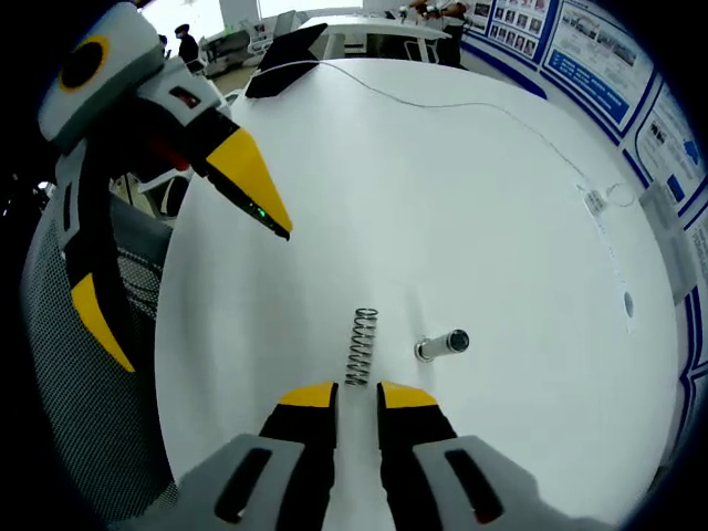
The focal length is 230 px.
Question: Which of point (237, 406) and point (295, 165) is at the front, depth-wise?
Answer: point (237, 406)

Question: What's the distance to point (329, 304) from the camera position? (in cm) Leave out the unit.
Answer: 16.5

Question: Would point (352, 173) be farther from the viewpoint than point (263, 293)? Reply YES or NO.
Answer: YES

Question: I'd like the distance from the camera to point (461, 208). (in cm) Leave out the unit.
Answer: 20.1

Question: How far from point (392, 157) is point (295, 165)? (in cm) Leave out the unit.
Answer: 10.3

